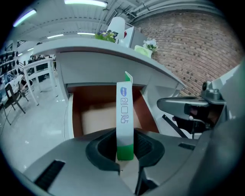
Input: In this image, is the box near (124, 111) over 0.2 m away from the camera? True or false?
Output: False
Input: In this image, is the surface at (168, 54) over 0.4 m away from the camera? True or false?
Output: True
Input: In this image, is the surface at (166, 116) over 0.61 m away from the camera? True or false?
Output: True
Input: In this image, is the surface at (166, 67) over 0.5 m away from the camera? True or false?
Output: True
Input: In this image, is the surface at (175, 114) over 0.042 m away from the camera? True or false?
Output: True
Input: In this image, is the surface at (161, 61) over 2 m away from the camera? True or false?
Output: False
